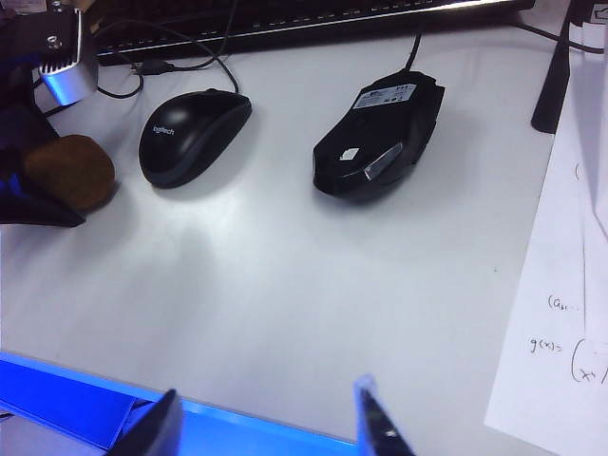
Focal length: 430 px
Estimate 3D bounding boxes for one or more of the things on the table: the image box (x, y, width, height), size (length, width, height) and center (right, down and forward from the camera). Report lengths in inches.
black computer mouse: [314, 70, 131, 130]; [4.2, 2.5, 1.9]; [2.0, -2.2, 11.3] in

